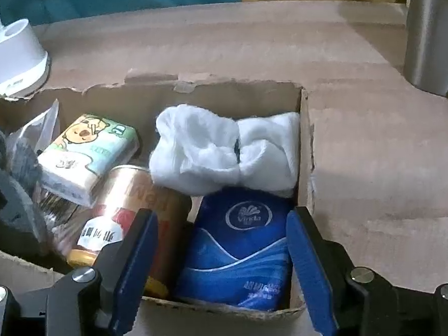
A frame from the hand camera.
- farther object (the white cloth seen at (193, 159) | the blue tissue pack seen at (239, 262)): The white cloth.
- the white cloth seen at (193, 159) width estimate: 4.5cm.
